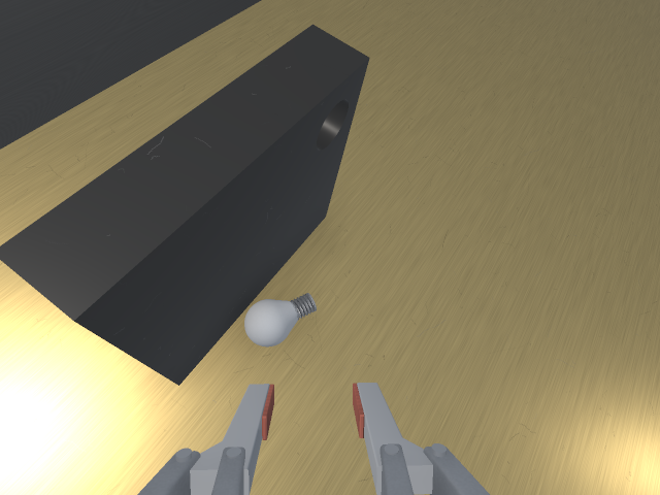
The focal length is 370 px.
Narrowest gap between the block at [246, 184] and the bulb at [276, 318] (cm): 0.6
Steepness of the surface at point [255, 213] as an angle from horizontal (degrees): 90
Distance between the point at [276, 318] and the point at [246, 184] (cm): 10.6
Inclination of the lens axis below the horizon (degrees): 61
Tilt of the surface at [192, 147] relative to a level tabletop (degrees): 0
